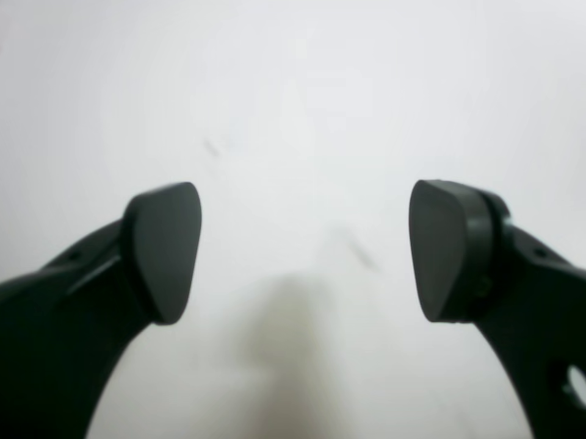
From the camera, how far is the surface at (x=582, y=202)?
Roughly 137 millimeters from the viewpoint.
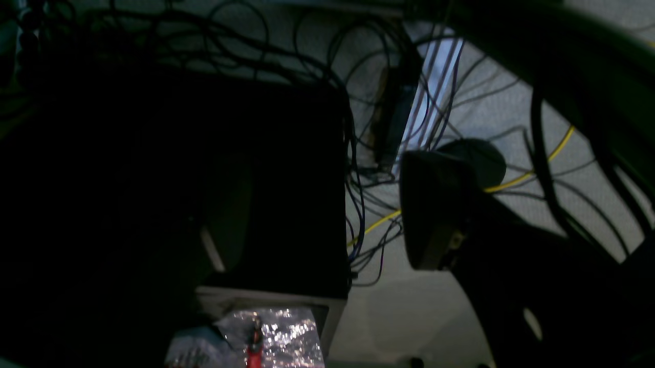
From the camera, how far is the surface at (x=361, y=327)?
Roughly 1102 millimeters from the viewpoint.
